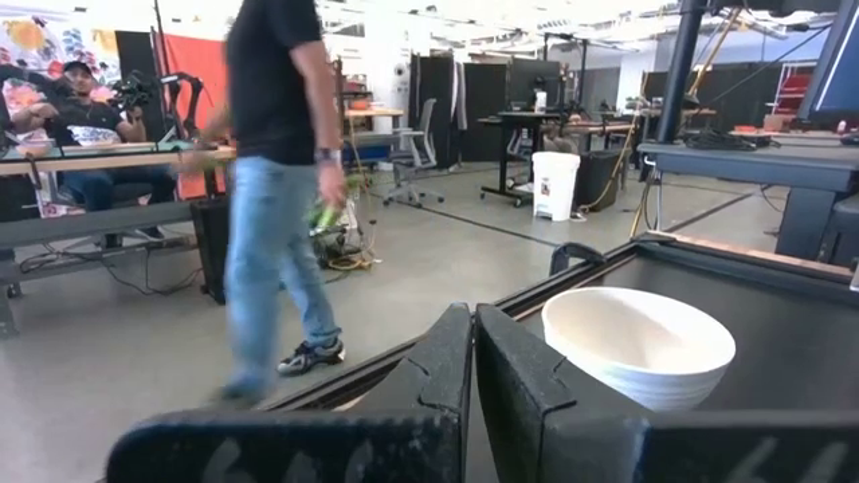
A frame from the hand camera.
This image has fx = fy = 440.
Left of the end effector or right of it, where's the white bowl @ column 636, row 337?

right

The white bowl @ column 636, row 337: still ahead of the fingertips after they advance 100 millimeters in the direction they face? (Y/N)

Y

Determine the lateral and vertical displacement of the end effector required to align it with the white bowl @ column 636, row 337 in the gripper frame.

183 millimeters to the right, 167 millimeters down

